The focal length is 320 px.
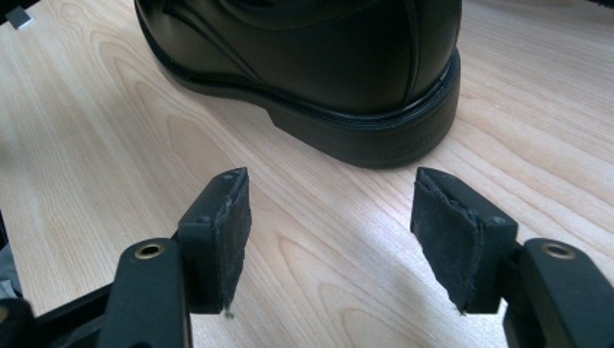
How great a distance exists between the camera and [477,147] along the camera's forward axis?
159mm

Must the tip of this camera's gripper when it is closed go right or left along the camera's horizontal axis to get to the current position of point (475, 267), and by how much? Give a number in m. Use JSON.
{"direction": "right", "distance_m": 0.029}

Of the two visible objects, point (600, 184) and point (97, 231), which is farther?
point (97, 231)

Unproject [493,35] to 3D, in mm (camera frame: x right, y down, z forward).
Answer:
(115, -85, 193)

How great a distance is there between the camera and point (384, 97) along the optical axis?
133 millimetres

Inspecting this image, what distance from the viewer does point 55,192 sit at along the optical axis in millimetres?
212

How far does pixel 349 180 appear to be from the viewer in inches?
6.52

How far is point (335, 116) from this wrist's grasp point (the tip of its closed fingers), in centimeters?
5.0

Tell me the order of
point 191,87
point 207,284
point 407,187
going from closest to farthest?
point 207,284 → point 407,187 → point 191,87

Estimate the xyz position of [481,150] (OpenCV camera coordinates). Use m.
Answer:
(0.088, -0.012, 0.157)

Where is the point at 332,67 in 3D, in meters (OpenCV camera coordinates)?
(0.011, -0.044, 0.129)

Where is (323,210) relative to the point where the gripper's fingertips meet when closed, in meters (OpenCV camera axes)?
(0.000, 0.012, 0.048)

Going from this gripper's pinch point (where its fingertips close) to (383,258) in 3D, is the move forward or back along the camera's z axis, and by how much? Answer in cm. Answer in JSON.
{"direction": "forward", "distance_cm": 3.0}

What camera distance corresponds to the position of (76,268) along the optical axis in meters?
0.18

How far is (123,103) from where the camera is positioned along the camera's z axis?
9.55 inches

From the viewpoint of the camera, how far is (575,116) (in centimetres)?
15.5

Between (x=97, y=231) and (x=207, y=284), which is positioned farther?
(x=97, y=231)

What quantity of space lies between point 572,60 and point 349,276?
0.554ft

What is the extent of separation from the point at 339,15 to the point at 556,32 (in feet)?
0.51

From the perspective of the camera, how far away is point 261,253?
15.7 cm

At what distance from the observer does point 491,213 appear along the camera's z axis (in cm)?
6.9

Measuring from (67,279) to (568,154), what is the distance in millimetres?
268

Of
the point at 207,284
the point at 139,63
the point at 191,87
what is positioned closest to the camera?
the point at 207,284

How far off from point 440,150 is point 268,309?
116mm

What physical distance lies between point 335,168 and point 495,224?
10.9 centimetres

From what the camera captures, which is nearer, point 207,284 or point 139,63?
point 207,284

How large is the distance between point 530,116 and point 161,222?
0.21 metres
